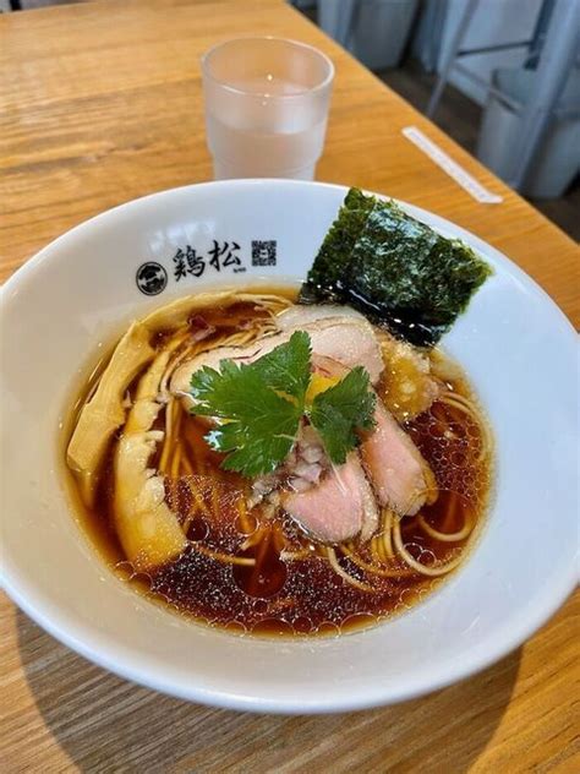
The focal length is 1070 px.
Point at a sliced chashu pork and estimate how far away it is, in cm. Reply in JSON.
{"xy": [324, 342], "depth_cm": 45.5}
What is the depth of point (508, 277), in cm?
43.7
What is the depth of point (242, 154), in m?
0.52
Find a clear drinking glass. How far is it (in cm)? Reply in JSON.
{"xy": [266, 107], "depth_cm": 50.6}
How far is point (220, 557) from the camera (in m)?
0.41
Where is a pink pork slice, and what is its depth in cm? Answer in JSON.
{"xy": [397, 467], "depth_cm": 42.8}
